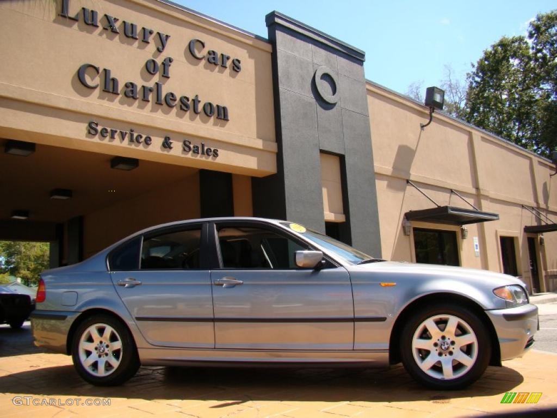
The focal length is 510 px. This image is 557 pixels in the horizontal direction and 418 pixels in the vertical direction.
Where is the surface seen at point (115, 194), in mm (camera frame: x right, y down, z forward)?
(-4270, -377, 13227)

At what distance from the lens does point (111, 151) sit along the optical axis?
774 centimetres

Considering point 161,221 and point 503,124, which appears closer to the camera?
point 161,221

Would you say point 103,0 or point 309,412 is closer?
point 309,412

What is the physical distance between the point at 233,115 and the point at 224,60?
1.02 metres

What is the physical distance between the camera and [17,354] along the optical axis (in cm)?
723

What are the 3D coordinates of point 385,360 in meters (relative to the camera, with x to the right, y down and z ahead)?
(0.86, 1.22, 4.09)

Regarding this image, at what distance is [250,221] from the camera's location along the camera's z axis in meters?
4.80

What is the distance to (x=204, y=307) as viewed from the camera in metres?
4.46

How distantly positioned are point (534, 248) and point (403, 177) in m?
8.99

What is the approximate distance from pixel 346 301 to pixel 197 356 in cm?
142

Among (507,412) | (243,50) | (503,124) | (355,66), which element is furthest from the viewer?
(503,124)

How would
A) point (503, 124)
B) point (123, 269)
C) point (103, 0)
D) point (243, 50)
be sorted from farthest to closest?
point (503, 124), point (243, 50), point (103, 0), point (123, 269)

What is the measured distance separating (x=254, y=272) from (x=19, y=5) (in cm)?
530

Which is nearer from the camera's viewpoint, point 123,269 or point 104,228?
point 123,269

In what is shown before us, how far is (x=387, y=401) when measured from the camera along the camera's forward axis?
3.80 metres

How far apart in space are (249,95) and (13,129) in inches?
166

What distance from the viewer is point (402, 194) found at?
42.5 ft

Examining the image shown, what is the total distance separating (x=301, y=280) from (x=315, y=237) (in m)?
0.65

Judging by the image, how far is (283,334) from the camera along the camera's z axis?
14.0 ft

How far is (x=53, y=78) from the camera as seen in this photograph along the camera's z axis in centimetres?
709

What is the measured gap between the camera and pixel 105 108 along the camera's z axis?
24.6ft

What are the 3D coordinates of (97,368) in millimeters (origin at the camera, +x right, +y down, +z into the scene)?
(-1682, 1481, 4695)
